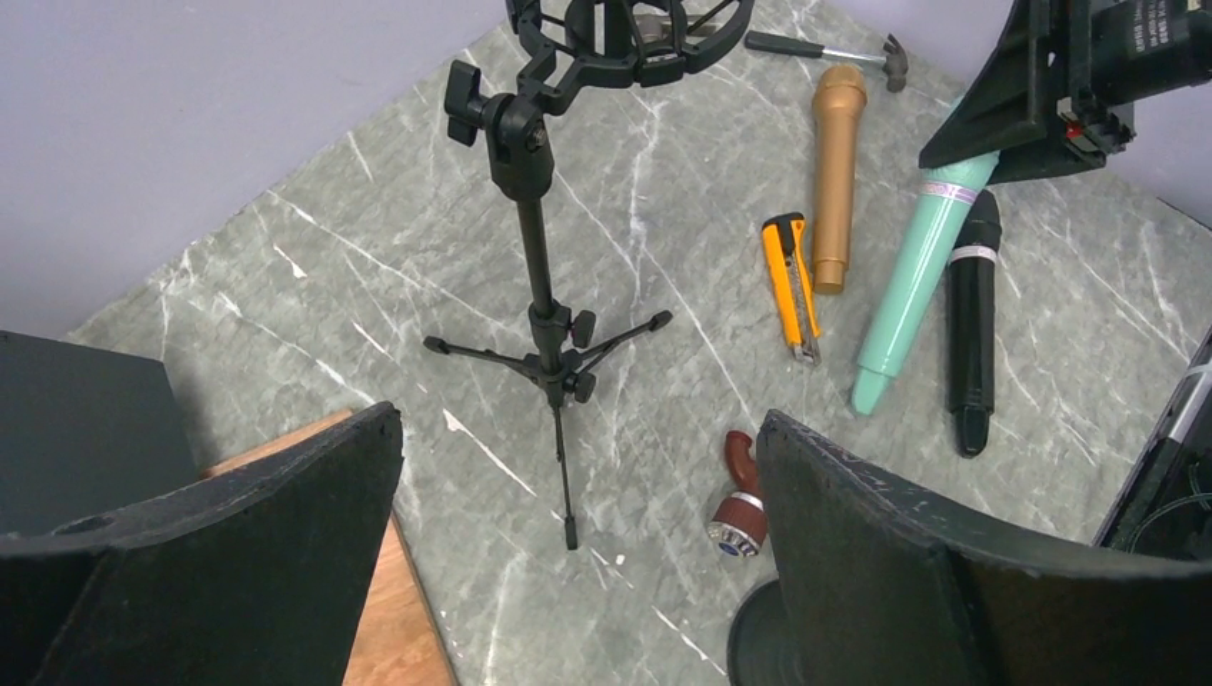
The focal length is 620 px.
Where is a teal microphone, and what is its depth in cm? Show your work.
Position in the image: (952, 185)
Edge pixels: (852, 403), (965, 160)
Size in the image = √((965 - 852)² + (403 - 160)²) = 268 px
Actual size ≈ 18.9 cm
Depth = focal length · actual size / size in the image = 620 · 18.9 / 268 = 43.7 cm
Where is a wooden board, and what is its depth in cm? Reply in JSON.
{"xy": [398, 658], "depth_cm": 40.1}
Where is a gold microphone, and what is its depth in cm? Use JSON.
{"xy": [839, 100], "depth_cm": 56.7}
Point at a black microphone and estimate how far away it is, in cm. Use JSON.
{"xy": [974, 256], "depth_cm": 50.7}
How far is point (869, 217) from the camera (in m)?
0.564
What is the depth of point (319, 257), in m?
0.529
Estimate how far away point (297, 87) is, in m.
0.522
